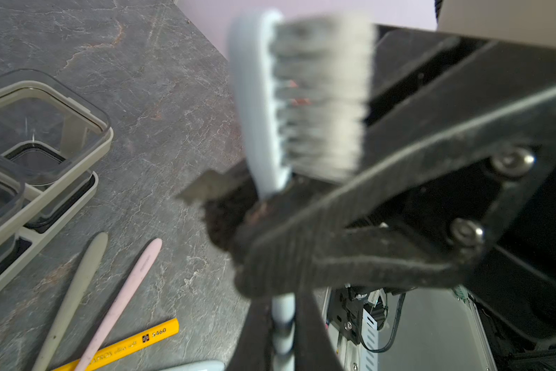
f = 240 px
Estimate the left/right move needed to align the gripper with the pink brush at (134,279).
left by 14.7 centimeters
Estimate how much forward motion is left before the fingertips draw even with the pink brush at (134,279).
10.3 centimeters
